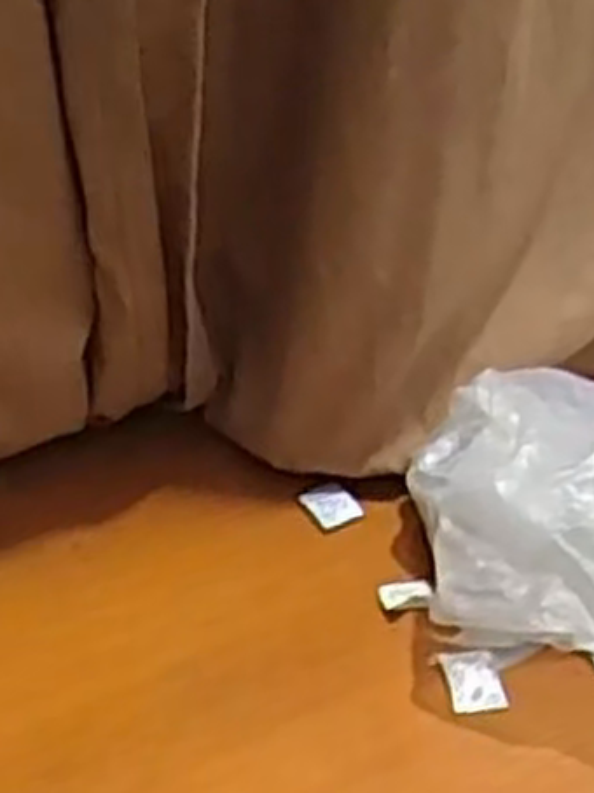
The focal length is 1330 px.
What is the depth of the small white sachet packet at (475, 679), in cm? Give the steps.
Opposite edges: (462, 650), (482, 713)
Physical span: about 3.7 cm
Span in the image = sqrt((482 - 462)^2 + (713 - 650)^2) = 66 px
Distance from the camera = focal length * physical span / span in the image = 1330 * 3.7 / 66 = 74.6 cm
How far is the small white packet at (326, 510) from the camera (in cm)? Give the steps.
Opposite edges: (308, 515), (353, 495)
Physical span: about 3.1 cm
Span in the image = sqrt((353 - 308)^2 + (515 - 495)^2) = 49 px
Distance from the camera = focal length * physical span / span in the image = 1330 * 3.1 / 49 = 84.1 cm
